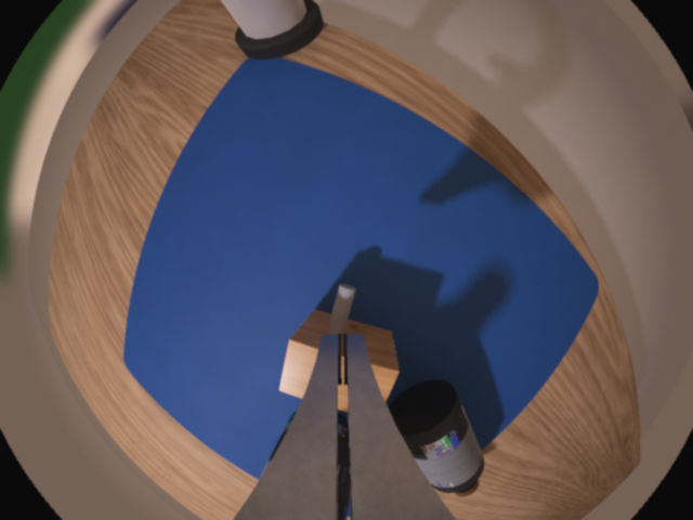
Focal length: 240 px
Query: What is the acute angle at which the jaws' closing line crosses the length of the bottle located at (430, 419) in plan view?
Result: 61 degrees
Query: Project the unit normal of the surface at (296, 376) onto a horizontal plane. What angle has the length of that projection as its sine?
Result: 0 degrees
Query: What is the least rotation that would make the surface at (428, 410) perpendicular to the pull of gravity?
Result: 90 degrees
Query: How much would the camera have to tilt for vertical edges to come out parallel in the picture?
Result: 82 degrees
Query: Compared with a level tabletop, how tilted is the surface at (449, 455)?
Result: 11 degrees
